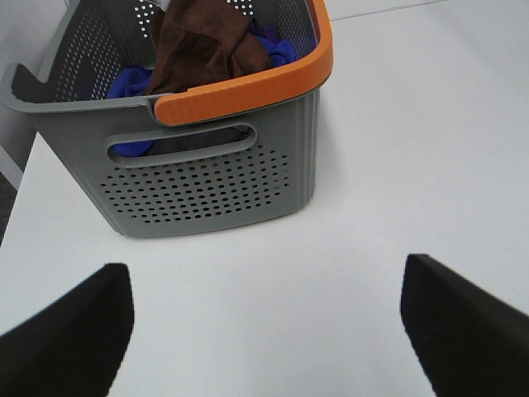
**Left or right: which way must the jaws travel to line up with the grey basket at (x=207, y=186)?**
left

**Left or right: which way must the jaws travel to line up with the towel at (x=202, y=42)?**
left

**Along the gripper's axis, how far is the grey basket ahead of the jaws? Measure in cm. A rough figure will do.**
25

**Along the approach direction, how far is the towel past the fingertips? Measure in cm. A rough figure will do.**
41

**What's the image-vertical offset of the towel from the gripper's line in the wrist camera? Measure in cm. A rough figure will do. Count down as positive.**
-5

